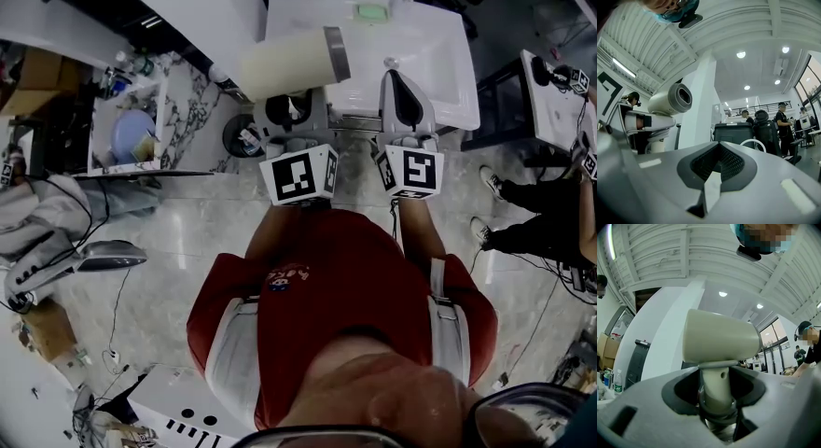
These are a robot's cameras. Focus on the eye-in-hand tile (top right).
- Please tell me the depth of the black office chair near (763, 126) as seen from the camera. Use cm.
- around 65.7 centimeters
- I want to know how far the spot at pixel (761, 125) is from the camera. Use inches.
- around 27.9 inches
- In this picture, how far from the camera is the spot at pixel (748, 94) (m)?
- around 5.921 meters
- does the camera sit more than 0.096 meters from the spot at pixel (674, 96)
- yes
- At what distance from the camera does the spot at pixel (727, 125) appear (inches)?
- around 32.0 inches
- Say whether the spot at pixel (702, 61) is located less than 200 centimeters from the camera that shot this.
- yes
